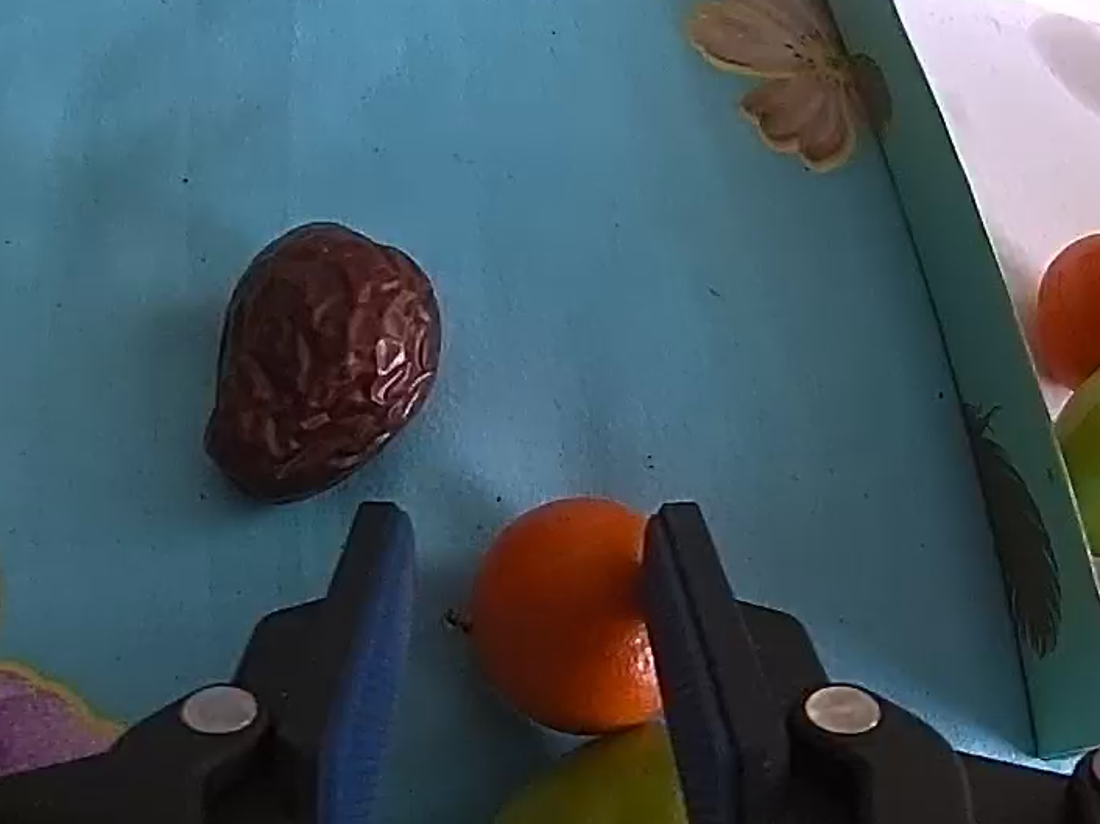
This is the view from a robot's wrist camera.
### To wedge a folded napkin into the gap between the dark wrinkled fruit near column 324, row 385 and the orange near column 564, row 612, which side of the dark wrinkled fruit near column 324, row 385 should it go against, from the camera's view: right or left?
Right

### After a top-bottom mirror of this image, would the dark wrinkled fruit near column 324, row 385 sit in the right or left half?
Left

